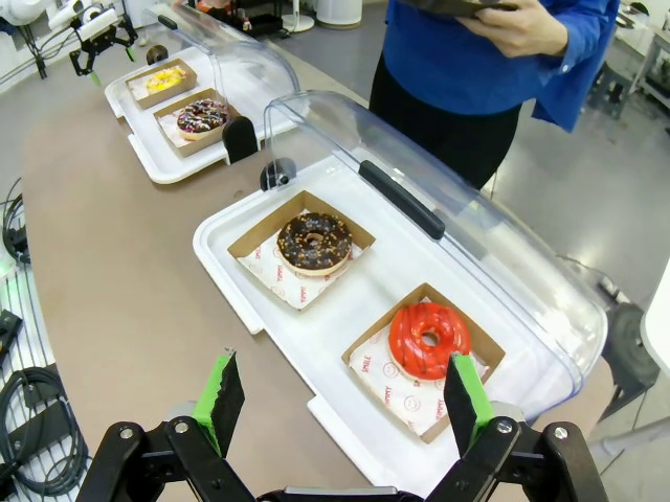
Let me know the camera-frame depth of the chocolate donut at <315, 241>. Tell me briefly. 47.9 cm, roughly.
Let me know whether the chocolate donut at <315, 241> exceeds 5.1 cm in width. yes
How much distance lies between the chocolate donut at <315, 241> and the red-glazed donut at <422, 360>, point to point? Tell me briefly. My estimate is 19.9 cm.
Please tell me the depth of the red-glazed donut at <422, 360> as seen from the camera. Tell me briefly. Somewhere near 38.6 cm.
